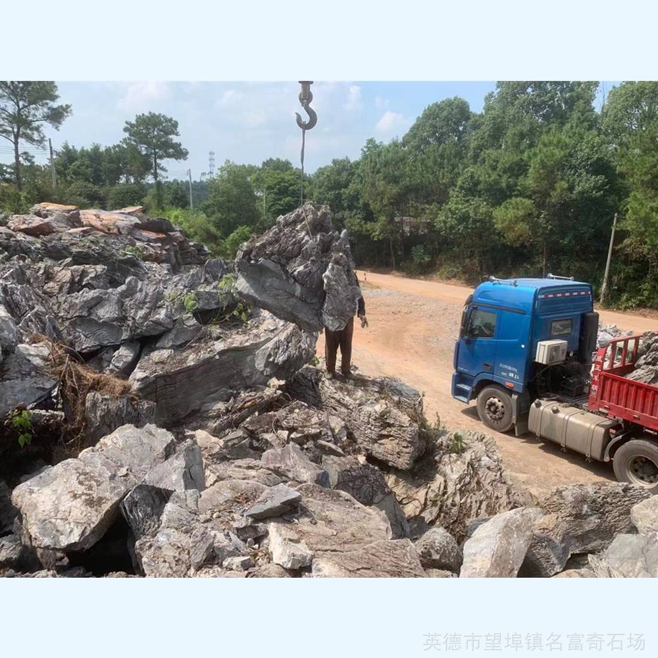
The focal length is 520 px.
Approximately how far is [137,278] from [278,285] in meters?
3.90

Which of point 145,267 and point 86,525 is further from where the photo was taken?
point 145,267

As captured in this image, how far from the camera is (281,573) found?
3.46 meters

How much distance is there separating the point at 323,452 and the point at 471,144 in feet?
104

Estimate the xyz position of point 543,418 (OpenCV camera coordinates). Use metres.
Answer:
(3.52, 1.47, 8.50)

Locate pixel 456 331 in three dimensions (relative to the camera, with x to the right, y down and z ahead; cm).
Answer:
(445, 8, 1805)

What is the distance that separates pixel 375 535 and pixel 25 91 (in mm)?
30152

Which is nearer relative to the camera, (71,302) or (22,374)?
(22,374)

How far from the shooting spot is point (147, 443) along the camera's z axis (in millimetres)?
4898

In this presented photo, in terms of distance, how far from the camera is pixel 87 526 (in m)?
3.84

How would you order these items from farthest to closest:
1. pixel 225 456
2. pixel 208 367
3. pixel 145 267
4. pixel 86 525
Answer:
pixel 145 267
pixel 208 367
pixel 225 456
pixel 86 525

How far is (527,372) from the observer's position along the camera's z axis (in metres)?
8.66

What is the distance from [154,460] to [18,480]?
6.35ft

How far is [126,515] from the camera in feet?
13.0

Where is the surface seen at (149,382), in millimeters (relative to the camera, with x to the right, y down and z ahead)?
(-2247, 670, 6484)

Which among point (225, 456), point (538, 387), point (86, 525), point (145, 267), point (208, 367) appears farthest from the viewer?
point (145, 267)

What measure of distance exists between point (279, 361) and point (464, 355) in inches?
164

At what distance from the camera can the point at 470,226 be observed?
26391 mm

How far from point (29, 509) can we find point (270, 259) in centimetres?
448

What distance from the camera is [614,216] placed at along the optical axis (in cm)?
2078

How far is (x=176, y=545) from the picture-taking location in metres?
3.55

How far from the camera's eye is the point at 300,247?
7520mm

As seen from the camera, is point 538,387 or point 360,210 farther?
point 360,210
